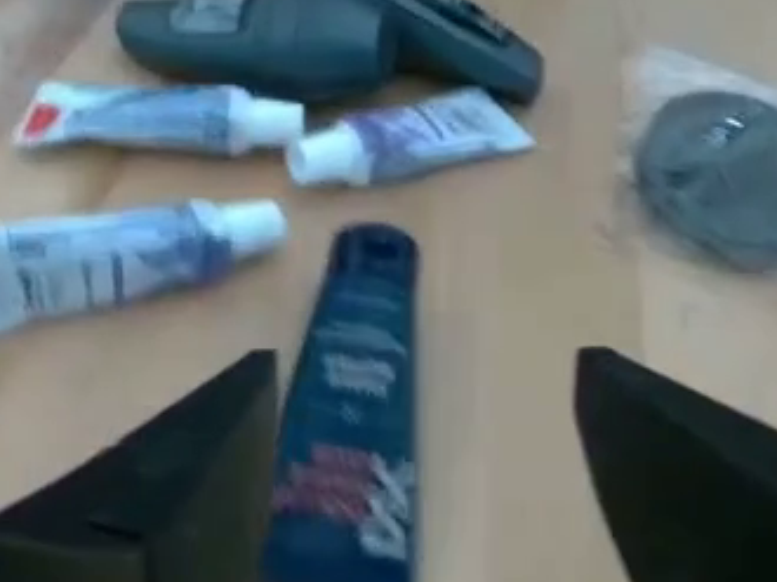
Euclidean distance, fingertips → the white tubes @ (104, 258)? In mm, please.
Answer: I estimate 136mm.
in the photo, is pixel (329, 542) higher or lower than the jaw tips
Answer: Pixel (329, 542) is lower in the photo.
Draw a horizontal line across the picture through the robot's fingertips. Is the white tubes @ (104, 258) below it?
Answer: No.
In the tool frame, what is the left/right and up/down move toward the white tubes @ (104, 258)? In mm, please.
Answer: Move 80mm to the left and 23mm down.
